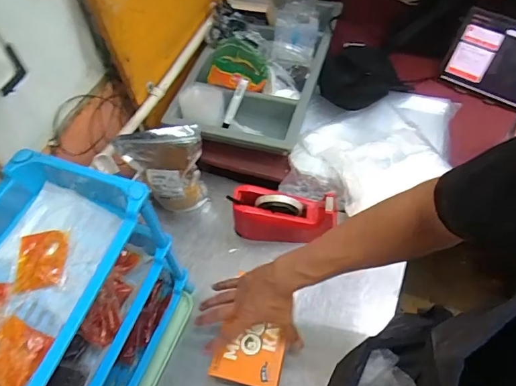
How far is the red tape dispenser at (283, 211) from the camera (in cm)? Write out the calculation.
Edges: (232, 211), (337, 222)
Real size ≈ 20.7 cm
Size in the image = √((337 − 232)² + (222 − 211)²) = 106 px
Focal length ≈ 410 px
Depth = focal length × real size ÷ size in the image = 410 × 20.7 ÷ 106 = 80.1 cm
